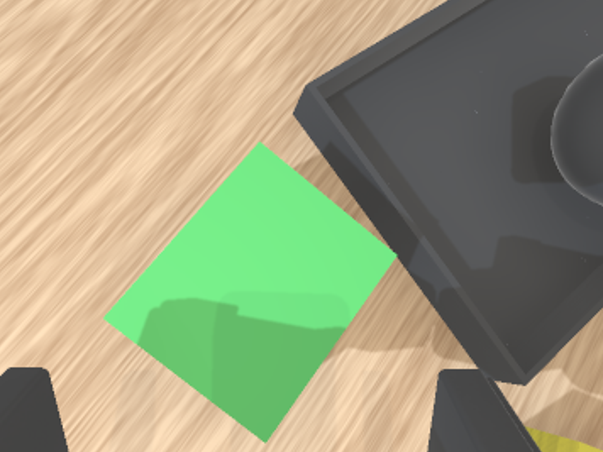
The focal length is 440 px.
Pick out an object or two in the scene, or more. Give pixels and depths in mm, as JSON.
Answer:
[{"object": "block", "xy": [254, 292], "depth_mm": 120}, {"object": "tray", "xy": [488, 139], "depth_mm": 210}]

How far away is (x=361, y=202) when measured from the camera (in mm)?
186

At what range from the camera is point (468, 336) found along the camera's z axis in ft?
0.579

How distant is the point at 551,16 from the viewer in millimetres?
237

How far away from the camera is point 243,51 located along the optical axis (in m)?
0.194

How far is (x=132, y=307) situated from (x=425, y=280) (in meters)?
0.116

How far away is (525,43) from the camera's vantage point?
22.9cm

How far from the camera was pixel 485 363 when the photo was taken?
17.8 cm

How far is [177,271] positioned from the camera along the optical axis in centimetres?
11.6

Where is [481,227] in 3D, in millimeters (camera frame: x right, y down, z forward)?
(81, 1, 198)

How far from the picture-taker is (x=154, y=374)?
0.155m

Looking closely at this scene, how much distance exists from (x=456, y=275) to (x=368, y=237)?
77 mm

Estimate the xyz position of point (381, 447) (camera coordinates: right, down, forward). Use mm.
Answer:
(32, 88, 168)

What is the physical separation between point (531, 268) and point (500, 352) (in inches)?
2.10
